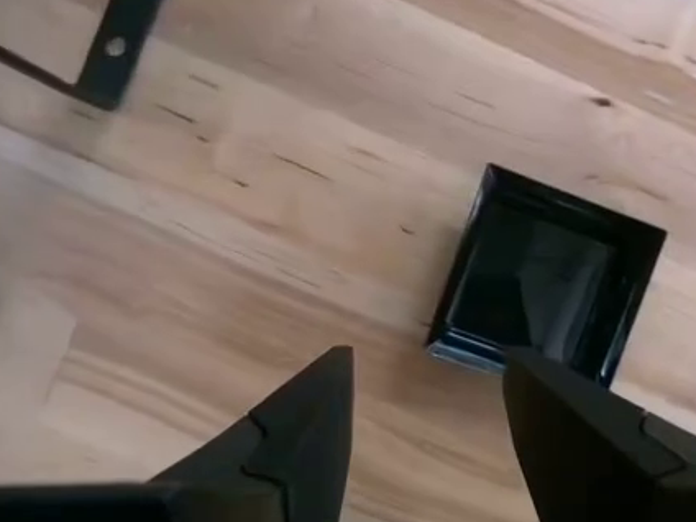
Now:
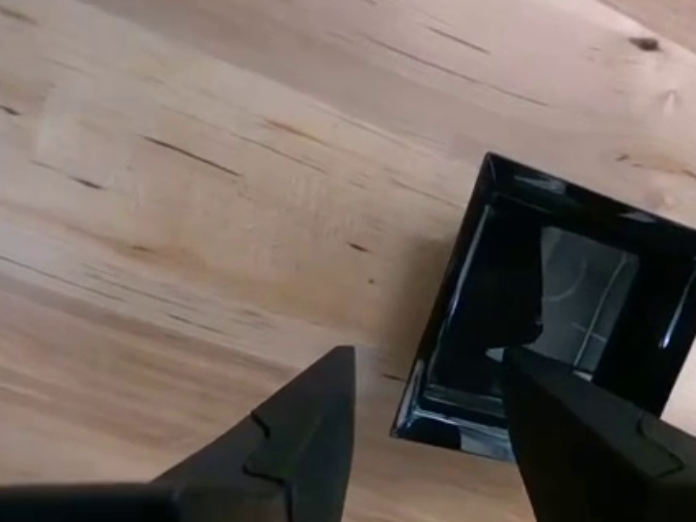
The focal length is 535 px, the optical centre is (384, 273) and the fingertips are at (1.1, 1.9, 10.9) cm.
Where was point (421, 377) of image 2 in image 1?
[443, 323]
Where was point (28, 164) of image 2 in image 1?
[208, 171]
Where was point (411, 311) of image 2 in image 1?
[436, 277]
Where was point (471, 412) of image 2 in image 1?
[480, 349]
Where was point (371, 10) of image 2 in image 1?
[420, 82]
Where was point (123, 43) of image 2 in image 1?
[270, 101]
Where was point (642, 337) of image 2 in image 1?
[603, 305]
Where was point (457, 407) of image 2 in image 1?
[471, 344]
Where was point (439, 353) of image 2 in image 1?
[456, 303]
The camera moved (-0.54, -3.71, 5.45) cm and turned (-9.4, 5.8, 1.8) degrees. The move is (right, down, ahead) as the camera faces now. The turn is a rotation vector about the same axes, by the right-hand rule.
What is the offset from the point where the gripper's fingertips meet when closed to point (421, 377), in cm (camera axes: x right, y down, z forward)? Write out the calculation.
Match in image 1: (443, 323)
Lens distortion: small
Without the rotation = (443, 323) rotated by (9.4, -5.8, -1.8) degrees = (389, 234)
Shift in y = 234 − 377 = -143 px
Pixels from centre = 234 − 273 = -39 px
Depth = (focal length × move down − pixels from centre × move ahead) ÷ shift = (535 × (-3.71) − (-39) × 5.45) ÷ (-143) = (-1984.85 − (-212.55)) ÷ (-143) = -1772.3 ÷ (-143) = 12.4 cm
Right of the camera = (x − centre x) × depth ÷ focal length = (421 − 384) × 12.4 ÷ 535 = 0.9 cm
Down from the camera = (y − centre y) × depth ÷ focal length = (377 − 273) × 12.4 ÷ 535 = 2.4 cm
From the fingertips = (right, down, depth) − fingertips = (0.9, 2.4, 12.4) − (1.1, 1.9, 10.9) = (-0.2, 0.5, 1.5) cm
If I closed now, would that point be between the fingertips? maybe
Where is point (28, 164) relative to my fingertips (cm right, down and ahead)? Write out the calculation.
Match in image 1: (208, 171)
Lens distortion: small
Without the rotation = (208, 171) rotated by (9.4, -5.8, -1.8) degrees = (131, 77)
Shift in x = 131 − 28 = 103 px
Pixels from centre = 131 − 384 = -253 px
Depth = (focal length × move right − pixels from centre × move ahead) ÷ shift = (535 × (-0.54) − (-253) × 5.45) ÷ 103 = (-288.9 − (-1378.85)) ÷ 103 = 1089.95 ÷ 103 = 10.6 cm
Right of the camera ≈ -7.2 cm
Down from the camera ≈ -2.2 cm
From the fingertips = (right, down, depth) − fingertips = (-7.2, -2.2, 10.6) − (1.1, 1.9, 10.9) = (-8.3, -4.1, -0.3) cm
If I closed now, would that point be between the fingertips? no
